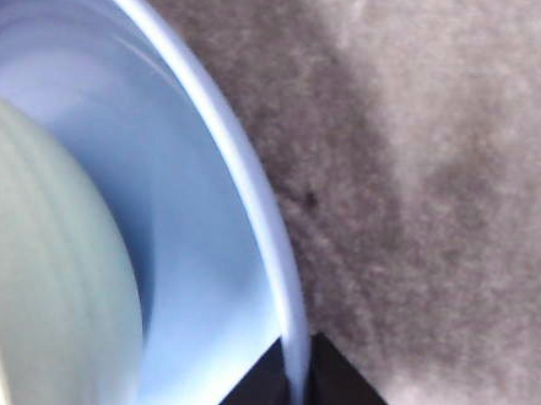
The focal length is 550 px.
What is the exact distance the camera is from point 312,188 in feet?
0.412

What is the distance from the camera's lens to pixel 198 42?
138 millimetres

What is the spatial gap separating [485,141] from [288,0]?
0.052 m

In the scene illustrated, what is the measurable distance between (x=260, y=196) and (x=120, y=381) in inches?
2.07

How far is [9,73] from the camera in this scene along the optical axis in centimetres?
16.4

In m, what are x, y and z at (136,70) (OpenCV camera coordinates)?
(-0.032, -0.032, 0.137)

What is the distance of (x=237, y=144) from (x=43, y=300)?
0.044 m

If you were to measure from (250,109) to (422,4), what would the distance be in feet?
0.149

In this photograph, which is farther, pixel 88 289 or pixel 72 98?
pixel 72 98

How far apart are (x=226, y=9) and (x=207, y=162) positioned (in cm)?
3.6

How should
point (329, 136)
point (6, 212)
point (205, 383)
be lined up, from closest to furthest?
point (6, 212) → point (329, 136) → point (205, 383)

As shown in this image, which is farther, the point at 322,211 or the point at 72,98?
the point at 72,98

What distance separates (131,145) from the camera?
5.72 inches

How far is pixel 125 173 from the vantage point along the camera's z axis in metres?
0.149

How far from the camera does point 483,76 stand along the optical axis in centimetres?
10.1

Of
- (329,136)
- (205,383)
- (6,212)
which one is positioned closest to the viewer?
(6,212)

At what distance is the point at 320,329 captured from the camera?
0.131 m

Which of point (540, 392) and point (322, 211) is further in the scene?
point (322, 211)

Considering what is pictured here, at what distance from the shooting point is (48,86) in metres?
0.157

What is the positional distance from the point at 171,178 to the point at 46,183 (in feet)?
0.110

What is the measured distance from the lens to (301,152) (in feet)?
0.413

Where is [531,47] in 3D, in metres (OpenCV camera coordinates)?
(0.046, -0.027, 0.096)

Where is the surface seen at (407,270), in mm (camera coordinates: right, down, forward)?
(29, 14, 116)
